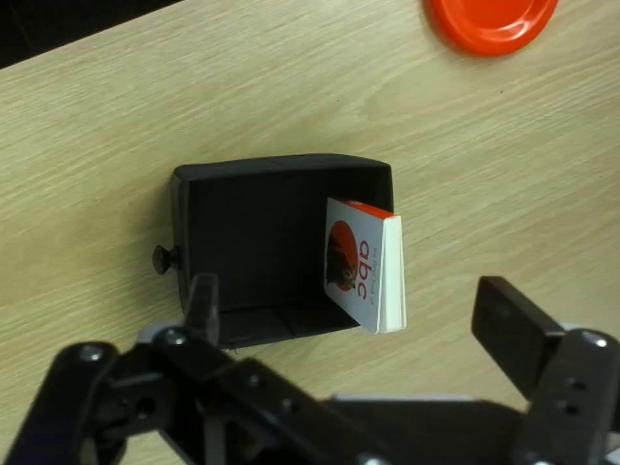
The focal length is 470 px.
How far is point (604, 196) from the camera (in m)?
0.53
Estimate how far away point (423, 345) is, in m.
0.52
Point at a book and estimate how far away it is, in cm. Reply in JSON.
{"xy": [362, 234], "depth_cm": 37.1}
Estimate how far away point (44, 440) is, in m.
0.08
